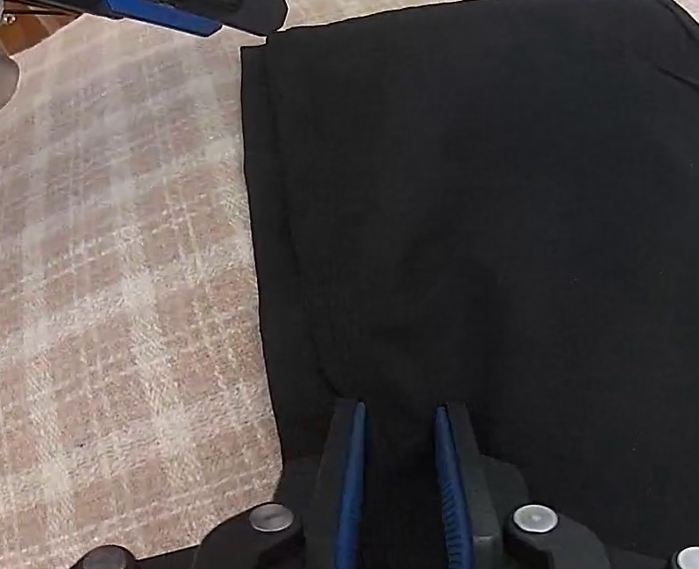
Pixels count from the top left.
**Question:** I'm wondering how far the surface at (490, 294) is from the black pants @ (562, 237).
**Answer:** 2.9 centimetres

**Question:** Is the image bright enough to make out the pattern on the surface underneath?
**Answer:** Yes, it's lit well enough

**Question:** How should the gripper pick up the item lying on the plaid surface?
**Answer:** Pinch it gently near an edge and lift slowly so that it doesn't bunch up or slip.

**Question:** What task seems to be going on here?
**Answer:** Handling or folding fabric

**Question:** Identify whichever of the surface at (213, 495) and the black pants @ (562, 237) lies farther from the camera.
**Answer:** the black pants @ (562, 237)

